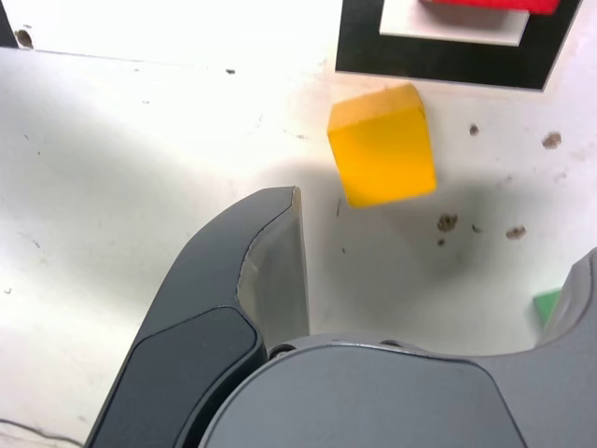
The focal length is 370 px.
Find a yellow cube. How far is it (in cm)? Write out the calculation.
Location: (378, 135)
Endpoints: (335, 159), (427, 135)
Apparent span = √((427 − 335)² + (159 − 135)²) = 95 px
True span ≈ 3.8 cm
Depth = focal length × true span / apparent span = 370 × 3.8 / 95 = 14.8 cm
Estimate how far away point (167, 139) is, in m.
0.210
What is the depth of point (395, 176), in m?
0.157
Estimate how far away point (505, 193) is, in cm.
19.9
